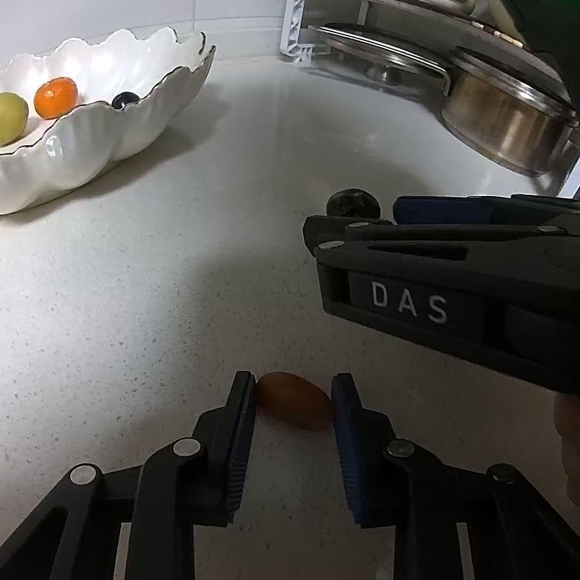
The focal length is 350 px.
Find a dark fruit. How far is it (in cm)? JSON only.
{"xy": [348, 203], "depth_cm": 17.9}
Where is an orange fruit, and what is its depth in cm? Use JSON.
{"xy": [57, 95], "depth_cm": 22.4}
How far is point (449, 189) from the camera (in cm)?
24.7
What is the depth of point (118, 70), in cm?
26.6
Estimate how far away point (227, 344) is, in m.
0.140
